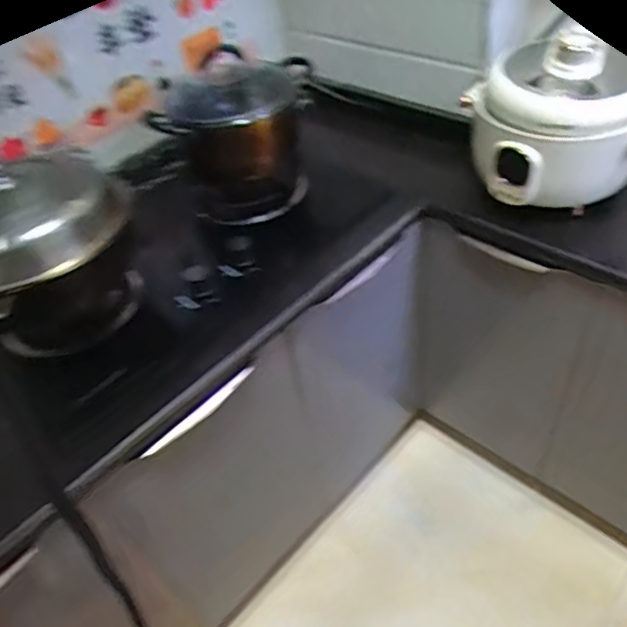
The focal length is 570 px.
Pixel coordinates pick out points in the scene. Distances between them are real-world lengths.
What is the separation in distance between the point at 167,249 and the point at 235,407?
0.333 m

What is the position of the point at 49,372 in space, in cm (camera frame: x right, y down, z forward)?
(-39.8, 8.9, 86.1)

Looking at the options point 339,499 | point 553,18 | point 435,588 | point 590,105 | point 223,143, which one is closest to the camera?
point 590,105

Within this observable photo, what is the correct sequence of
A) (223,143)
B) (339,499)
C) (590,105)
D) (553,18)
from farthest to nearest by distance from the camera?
(339,499), (553,18), (223,143), (590,105)

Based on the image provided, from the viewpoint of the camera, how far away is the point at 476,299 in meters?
1.368

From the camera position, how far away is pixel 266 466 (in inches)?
49.80

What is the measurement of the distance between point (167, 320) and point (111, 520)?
1.654 ft

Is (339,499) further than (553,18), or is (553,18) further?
(339,499)

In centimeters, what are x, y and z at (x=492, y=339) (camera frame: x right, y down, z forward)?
(45.7, 6.6, 146.1)

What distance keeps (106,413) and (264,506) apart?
0.541 metres

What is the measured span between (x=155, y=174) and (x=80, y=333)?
1.543ft

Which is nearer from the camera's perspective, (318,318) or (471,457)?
(318,318)

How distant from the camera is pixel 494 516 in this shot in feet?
4.454

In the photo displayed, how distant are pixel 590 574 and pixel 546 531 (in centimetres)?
12.0

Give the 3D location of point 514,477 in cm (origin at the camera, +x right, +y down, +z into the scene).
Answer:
(50.6, 41.3, 143.8)

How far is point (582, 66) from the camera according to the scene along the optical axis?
0.902m

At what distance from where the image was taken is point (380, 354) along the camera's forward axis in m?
1.272

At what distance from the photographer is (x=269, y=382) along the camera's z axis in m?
1.125

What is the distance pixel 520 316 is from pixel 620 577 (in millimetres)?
620

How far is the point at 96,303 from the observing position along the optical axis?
0.873 meters

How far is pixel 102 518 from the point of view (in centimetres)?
115.1

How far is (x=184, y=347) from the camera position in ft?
3.046

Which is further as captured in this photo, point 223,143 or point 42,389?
point 223,143
